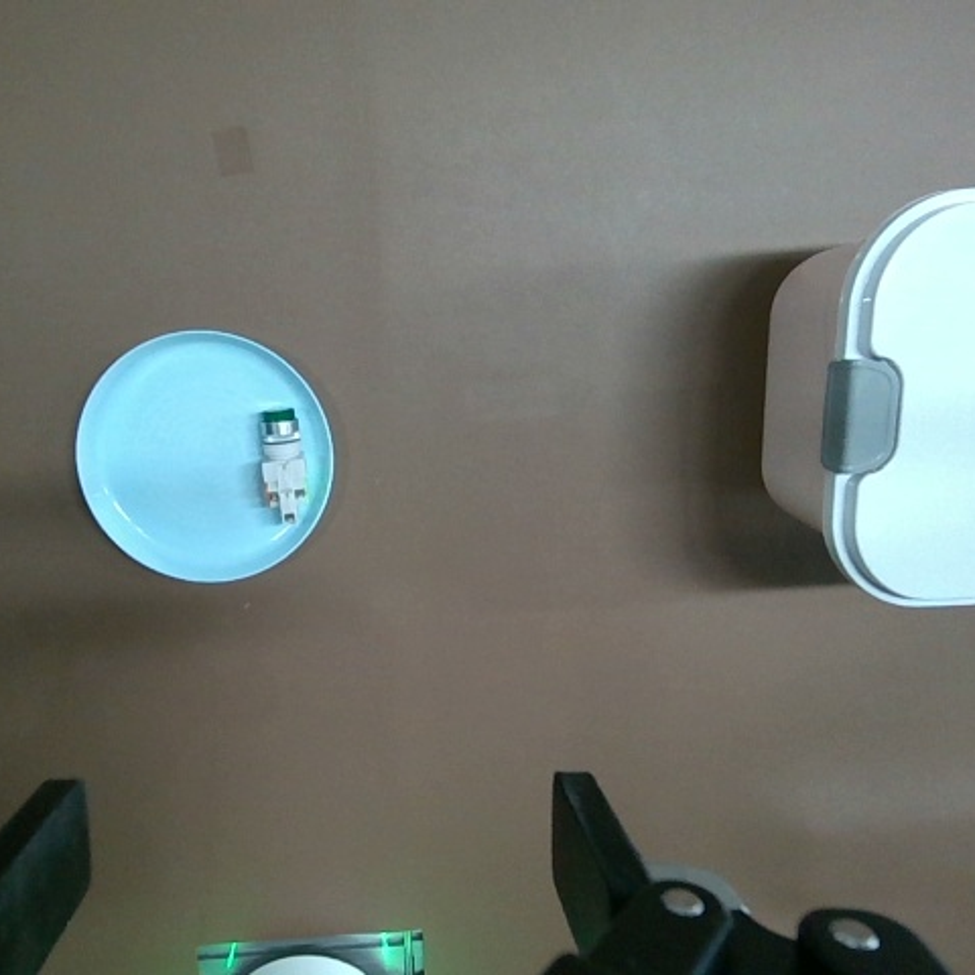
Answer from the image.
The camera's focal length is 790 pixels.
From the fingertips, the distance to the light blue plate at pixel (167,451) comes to 0.449 m.
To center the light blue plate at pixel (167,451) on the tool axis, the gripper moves 0.143 m left and 0.058 m up.
